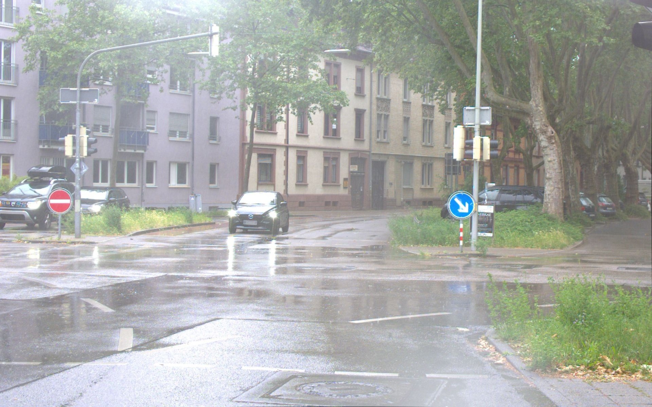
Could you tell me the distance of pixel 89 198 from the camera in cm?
3253

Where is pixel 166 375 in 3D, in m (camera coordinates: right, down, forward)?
(-1.21, 1.34, 8.93)

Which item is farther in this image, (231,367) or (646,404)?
(231,367)

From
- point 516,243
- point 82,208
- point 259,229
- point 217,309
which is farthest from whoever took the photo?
point 259,229

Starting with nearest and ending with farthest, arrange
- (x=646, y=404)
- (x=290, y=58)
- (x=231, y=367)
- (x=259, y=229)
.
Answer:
(x=646, y=404), (x=231, y=367), (x=259, y=229), (x=290, y=58)

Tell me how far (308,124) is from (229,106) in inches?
351

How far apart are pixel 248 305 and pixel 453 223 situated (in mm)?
20457

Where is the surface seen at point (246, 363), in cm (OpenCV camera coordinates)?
(-64, 135, 963)

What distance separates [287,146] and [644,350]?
6695 centimetres

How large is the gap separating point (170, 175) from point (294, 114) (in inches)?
519

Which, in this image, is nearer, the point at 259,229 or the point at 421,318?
the point at 421,318

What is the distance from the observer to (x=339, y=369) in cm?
955

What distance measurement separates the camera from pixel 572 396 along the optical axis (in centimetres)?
856

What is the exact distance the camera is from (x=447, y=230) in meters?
32.7

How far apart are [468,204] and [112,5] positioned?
30900 mm

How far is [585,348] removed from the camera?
9914mm

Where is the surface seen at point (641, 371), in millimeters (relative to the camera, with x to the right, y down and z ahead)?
(2511, 1351, 9203)

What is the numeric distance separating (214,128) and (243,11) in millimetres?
7491

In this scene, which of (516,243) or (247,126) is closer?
(516,243)

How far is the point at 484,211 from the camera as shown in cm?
2732

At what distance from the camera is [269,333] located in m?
11.3

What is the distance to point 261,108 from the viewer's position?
73.7m

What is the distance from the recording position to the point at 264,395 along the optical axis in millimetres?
8159
